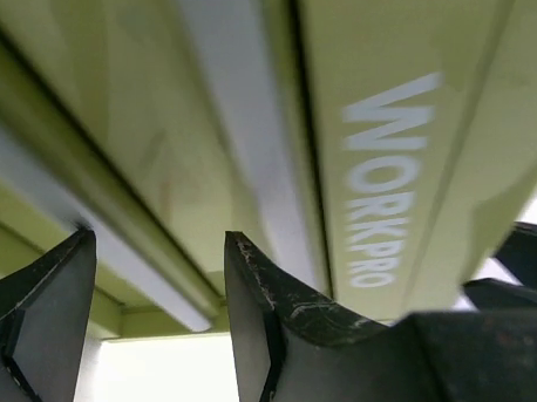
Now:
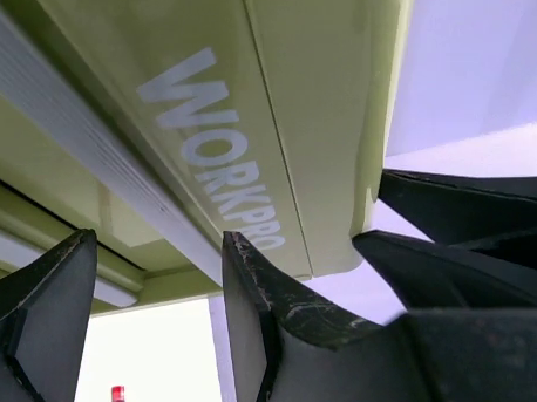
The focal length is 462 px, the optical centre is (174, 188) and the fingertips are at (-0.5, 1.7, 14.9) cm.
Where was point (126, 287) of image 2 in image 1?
[203, 312]
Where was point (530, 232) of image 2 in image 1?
out of view
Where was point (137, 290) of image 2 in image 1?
[213, 315]
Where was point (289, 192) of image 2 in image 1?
[423, 229]
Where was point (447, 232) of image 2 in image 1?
out of view
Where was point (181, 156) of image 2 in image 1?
[344, 179]
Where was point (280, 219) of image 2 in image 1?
[402, 256]
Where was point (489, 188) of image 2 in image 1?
out of view
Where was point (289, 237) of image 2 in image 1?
[398, 276]
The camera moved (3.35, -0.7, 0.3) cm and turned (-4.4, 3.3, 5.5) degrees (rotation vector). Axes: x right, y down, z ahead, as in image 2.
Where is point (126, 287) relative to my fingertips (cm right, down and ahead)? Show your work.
Same point in image 1: (203, 312)
Lens distortion: small
Corrected for the turn = (203, 312) rotated by (4.4, -3.3, -5.5) degrees = (186, 272)
Shift in x = 186 - 126 = 60 px
Pixels from centre = 186 - 174 = 12 px
Depth = (focal length * move right - pixels from centre * move ahead) / shift = (462 * 3.35 - 12 * 0.3) / 60 = (1547.7 - 3.6) / 60 = 1544.1 / 60 = 25.7 cm
Right of the camera = (x - centre x) * depth / focal length = (126 - 174) * 25.7 / 462 = -2.7 cm
Down from the camera = (y - centre y) * depth / focal length = (287 - 188) * 25.7 / 462 = 5.5 cm
Offset = (right, down, depth) - fingertips = (-2.7, 5.5, 25.7) - (-0.5, 1.7, 14.9) = (-2.2, 3.8, 10.8) cm
Would the fingertips close on that exact spot? no
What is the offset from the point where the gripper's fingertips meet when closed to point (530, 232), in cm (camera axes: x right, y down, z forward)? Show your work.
Same point in image 1: out of view, so can't triangulate
Depth ~ 20.2 cm
Right of the camera ~ 15.8 cm
Down from the camera ~ 2.0 cm
Offset = (right, down, depth) - fingertips = (15.8, 2.0, 20.2) - (-0.5, 1.7, 14.9) = (16.3, 0.3, 5.3) cm
Would the fingertips close on that exact spot? no
